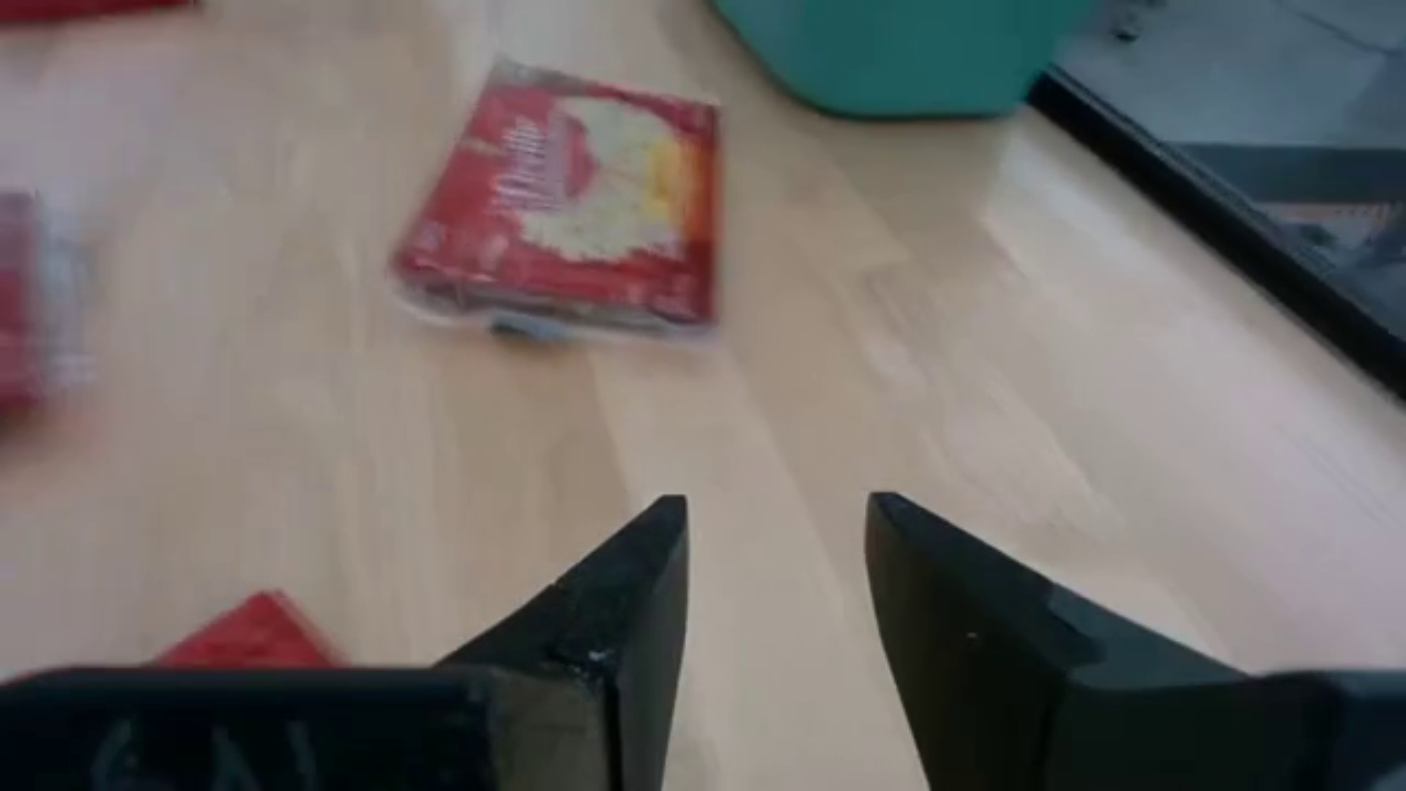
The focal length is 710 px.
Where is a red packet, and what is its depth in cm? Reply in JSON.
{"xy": [563, 229], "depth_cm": 24.9}
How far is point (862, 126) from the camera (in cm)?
36.7
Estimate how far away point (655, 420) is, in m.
0.210
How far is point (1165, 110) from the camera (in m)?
2.768
